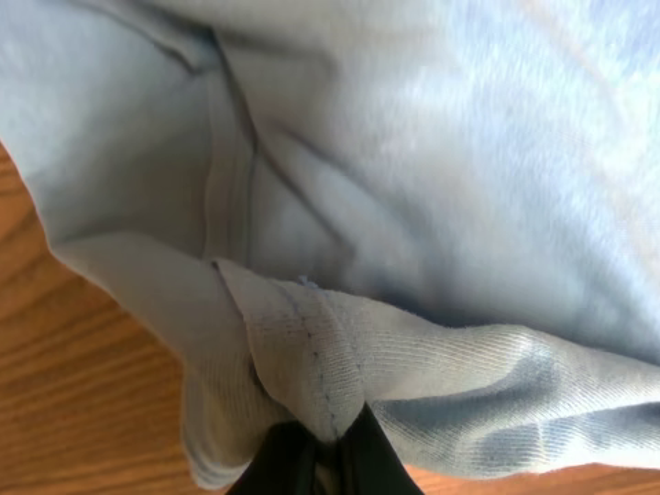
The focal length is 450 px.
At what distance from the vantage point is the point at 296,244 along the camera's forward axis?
17.9 cm

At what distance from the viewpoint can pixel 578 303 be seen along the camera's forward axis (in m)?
0.194

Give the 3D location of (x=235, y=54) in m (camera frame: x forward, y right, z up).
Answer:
(0.148, -0.031, 0.064)

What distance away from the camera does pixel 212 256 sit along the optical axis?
0.172m

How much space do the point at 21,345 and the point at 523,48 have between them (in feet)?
0.722

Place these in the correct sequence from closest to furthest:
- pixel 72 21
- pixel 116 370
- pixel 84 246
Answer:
pixel 72 21
pixel 84 246
pixel 116 370

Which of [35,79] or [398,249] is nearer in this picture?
[35,79]

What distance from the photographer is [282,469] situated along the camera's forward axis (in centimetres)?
6.0

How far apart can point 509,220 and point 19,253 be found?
191 millimetres

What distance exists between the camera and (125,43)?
0.143 m

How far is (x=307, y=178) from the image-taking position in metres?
0.168

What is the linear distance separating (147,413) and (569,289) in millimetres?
190

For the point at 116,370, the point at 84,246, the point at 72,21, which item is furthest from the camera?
the point at 116,370

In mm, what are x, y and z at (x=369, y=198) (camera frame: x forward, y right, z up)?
(175, 15, 19)

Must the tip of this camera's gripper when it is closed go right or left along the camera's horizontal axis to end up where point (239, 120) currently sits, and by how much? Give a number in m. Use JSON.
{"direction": "left", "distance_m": 0.031}

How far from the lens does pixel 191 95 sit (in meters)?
0.153

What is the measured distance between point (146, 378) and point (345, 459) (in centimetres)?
14.6

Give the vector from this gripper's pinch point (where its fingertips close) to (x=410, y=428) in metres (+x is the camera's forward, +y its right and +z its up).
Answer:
(0.087, 0.034, -0.040)

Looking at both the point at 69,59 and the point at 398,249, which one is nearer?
the point at 69,59

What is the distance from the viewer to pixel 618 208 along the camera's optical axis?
0.604 ft

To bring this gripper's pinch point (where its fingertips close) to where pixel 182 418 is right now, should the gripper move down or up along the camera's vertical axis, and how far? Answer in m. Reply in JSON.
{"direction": "down", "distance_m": 0.039}

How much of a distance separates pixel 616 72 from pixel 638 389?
0.138 m

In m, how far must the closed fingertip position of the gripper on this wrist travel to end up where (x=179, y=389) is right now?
0.116

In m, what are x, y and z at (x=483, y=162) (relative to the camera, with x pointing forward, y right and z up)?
(0.173, 0.059, 0.033)

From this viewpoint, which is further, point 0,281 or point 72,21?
point 0,281

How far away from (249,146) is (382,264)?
70 millimetres

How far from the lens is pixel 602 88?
0.162 metres
